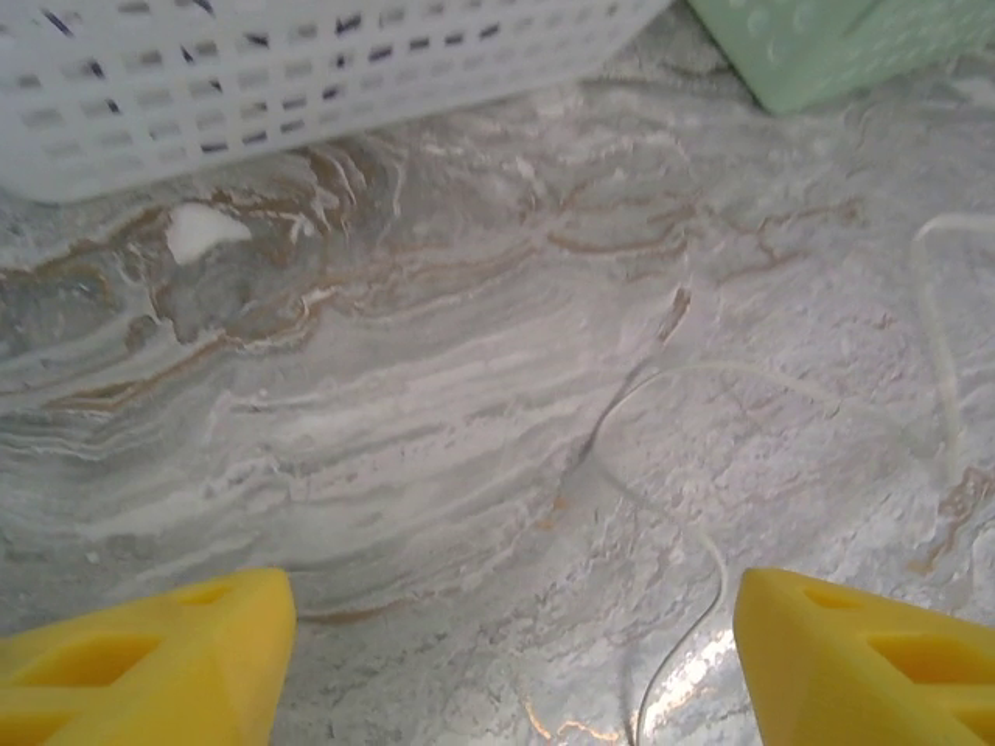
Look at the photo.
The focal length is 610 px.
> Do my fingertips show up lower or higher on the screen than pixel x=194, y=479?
lower
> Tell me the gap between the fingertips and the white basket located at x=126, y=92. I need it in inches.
5.0 inches
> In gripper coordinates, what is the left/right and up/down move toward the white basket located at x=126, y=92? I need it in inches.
3.1 inches left, 2.8 inches up
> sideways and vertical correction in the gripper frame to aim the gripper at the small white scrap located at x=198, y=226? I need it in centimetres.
8.9 centimetres left, 3.5 centimetres up
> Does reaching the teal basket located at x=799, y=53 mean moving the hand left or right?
right
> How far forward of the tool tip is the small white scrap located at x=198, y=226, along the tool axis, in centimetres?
10.3 centimetres
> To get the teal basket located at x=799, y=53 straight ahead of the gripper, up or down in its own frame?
up
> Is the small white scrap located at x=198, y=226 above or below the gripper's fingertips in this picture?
above
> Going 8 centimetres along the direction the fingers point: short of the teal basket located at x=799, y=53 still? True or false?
true
